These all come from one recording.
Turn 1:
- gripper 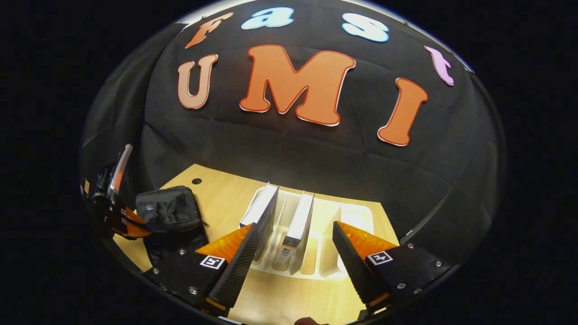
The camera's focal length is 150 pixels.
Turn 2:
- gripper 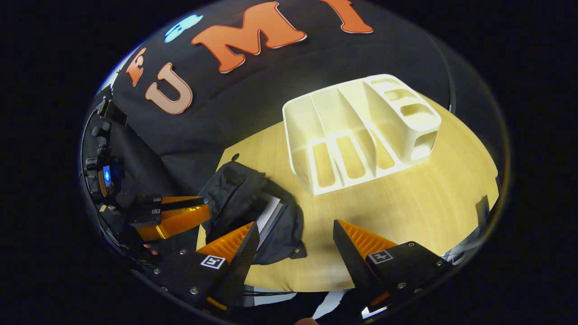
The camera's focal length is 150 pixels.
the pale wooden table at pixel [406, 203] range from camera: 0.22 metres
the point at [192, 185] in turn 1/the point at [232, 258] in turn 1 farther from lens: the point at [192, 185] in turn 1
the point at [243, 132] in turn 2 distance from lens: 0.72 metres
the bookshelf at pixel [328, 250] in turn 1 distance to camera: 0.34 metres
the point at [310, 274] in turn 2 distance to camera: 0.23 metres
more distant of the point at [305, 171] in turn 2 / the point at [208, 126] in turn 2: the point at [208, 126] in turn 2
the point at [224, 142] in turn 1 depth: 0.59 metres
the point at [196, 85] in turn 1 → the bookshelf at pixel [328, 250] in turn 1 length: 0.85 metres
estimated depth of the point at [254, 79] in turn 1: 0.40 metres
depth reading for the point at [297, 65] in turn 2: 0.41 metres
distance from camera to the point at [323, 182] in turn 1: 0.62 metres
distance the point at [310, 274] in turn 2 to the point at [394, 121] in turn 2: 0.43 metres
